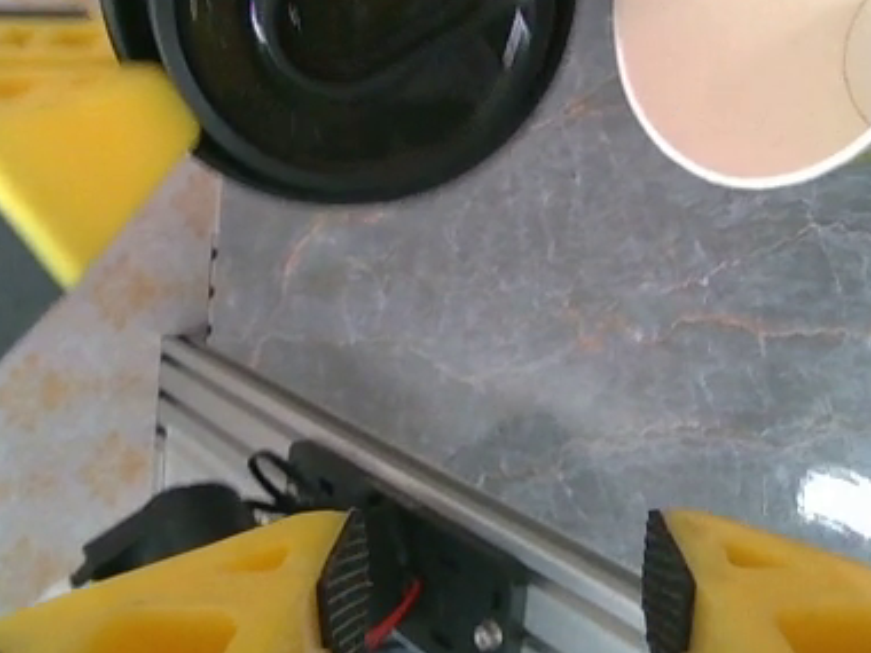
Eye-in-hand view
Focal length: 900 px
**Question:** Hand placement for shoving the cup away from the gripper: right or left side of it, from the camera's view?
**Answer:** Left.

**Question:** If the robot kept only the right half of the image, would the cup still be visible?
**Answer:** Yes.

